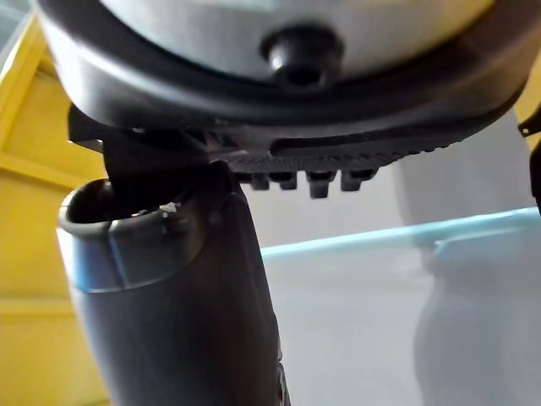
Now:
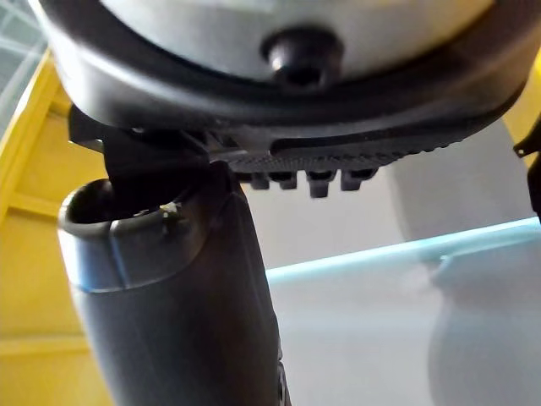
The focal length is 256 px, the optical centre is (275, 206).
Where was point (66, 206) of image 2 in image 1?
on the gripper
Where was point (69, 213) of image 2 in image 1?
on the gripper
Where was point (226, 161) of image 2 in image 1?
on the gripper
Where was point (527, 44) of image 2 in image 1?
on the gripper
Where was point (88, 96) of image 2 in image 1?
on the gripper
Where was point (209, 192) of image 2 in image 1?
on the gripper
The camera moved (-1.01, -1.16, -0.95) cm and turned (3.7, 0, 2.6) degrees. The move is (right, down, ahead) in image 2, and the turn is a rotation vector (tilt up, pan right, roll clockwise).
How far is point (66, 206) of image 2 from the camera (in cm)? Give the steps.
Same point in image 1: it moves with the camera, so can't triangulate
Estimated depth ≈ 6.5 cm
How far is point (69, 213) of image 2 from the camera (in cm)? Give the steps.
Same point in image 1: it moves with the camera, so can't triangulate
Estimated depth ≈ 6.4 cm
